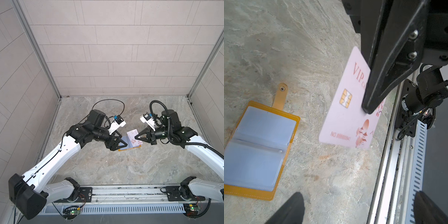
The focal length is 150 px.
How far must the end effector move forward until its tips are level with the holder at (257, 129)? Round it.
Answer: 20 centimetres
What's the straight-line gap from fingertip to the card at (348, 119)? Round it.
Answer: 5 centimetres
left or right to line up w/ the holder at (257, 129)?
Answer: Left
